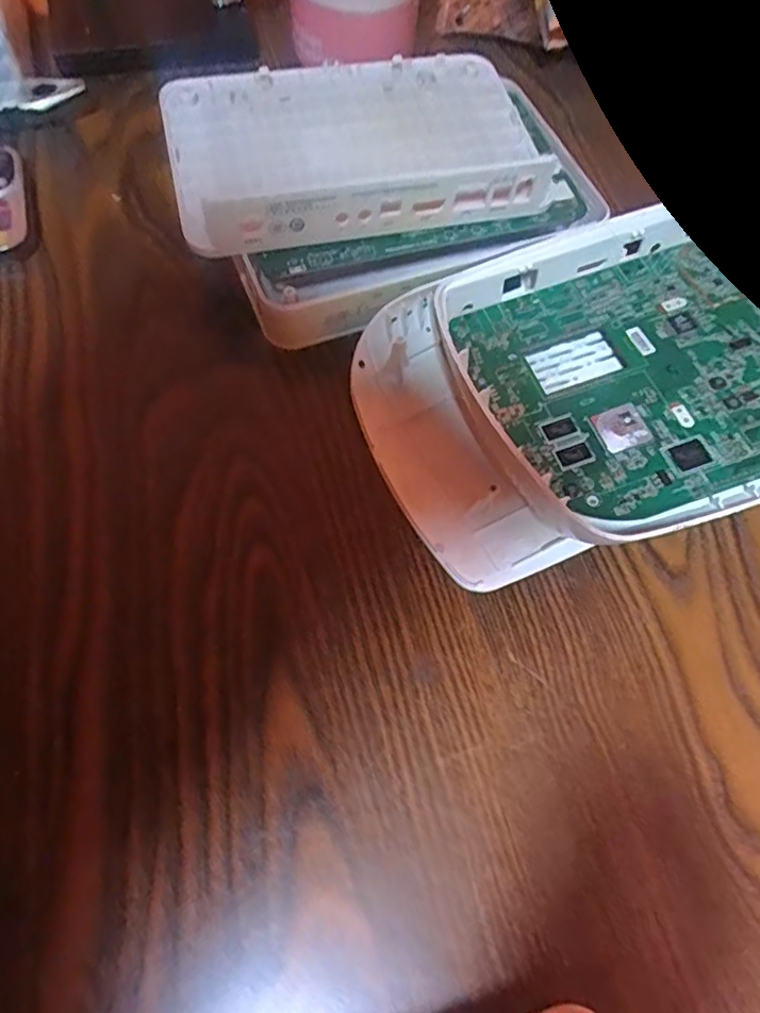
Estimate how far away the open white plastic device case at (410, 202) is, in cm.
27.4
